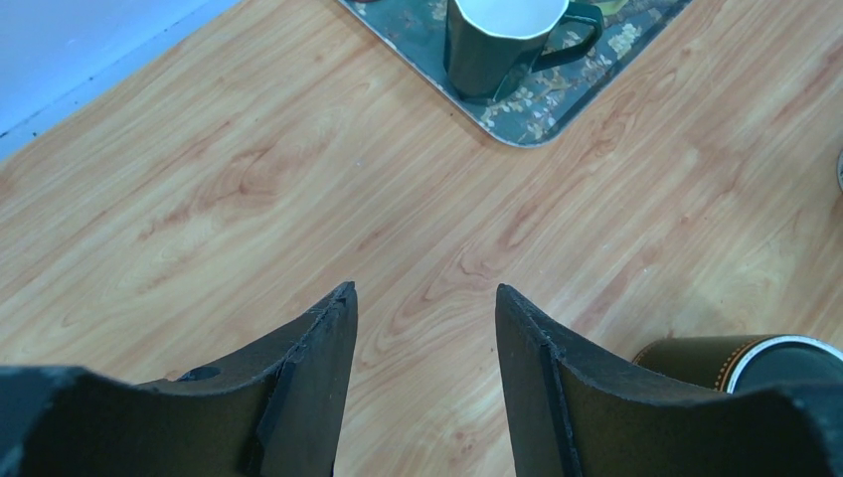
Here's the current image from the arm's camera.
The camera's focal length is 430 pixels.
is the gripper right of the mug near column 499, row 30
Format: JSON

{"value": false}

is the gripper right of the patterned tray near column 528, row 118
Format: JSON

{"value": false}

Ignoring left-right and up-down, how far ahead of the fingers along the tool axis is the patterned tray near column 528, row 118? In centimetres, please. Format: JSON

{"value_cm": 25.9}

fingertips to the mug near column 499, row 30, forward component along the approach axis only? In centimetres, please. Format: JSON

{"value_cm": 21.0}

